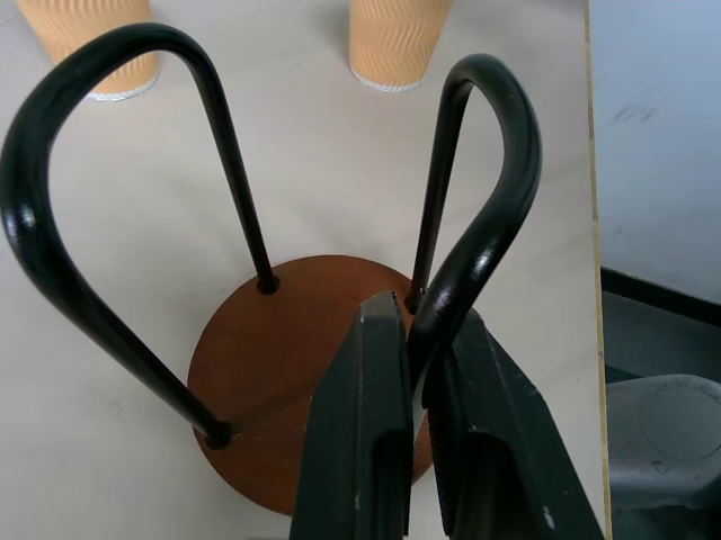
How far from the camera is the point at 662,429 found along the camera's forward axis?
303mm

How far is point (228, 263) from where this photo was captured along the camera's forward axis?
209 mm

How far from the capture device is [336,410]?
0.06 m

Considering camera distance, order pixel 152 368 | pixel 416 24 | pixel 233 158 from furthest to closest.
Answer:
pixel 416 24
pixel 233 158
pixel 152 368

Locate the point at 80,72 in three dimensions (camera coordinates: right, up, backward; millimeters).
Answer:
(-46, 33, -72)

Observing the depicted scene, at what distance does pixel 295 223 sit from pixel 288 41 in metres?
0.17

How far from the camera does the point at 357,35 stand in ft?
0.91

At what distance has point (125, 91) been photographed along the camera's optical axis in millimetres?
262

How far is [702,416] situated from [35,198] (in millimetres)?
376

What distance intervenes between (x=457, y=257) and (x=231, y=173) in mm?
85

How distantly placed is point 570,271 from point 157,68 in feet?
0.90

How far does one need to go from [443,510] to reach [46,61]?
0.34 m

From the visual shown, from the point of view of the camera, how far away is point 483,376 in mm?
67

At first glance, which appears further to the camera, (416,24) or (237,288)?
(416,24)

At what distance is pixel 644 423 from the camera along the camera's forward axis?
12.20 inches

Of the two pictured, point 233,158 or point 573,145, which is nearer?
point 233,158

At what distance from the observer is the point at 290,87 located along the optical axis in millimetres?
290

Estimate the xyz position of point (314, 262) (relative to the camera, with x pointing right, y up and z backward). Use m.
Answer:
(-0.021, 0.004, -0.204)

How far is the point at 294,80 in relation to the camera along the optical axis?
0.967 ft

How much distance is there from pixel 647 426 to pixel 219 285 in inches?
12.00

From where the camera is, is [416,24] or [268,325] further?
[416,24]

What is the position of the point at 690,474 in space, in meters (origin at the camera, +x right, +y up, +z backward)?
(0.218, -0.134, -0.290)

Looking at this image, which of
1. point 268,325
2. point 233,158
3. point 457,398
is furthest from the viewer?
point 268,325
